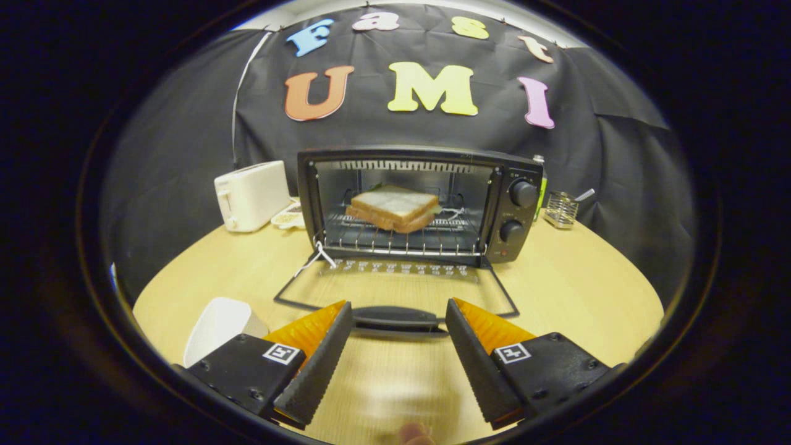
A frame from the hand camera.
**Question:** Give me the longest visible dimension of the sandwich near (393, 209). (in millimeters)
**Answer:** roughly 124 millimeters

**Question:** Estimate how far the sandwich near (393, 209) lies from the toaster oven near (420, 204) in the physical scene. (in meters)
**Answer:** roughly 0.039 meters

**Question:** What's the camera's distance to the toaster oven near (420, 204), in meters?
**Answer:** roughly 0.277 meters

